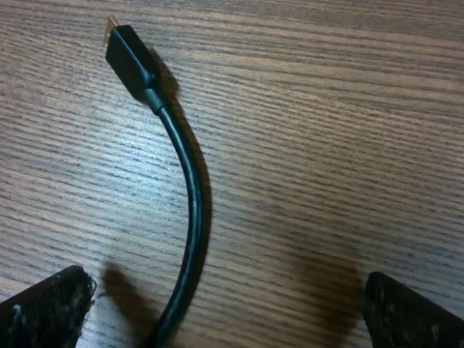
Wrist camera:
How far ahead of the fingertips, along the approach axis, is the gold-tipped plug? A rough figure will do.
=> About 59 millimeters along the axis.
Vertical misalignment, gripper frame, to the gold-tipped plug: how much and which way? A rough figure will do.
=> A correction of 73 millimeters up.
How far left or right of the fingertips is the gold-tipped plug? A rough figure will do.
=> 43 millimeters left, roughly.
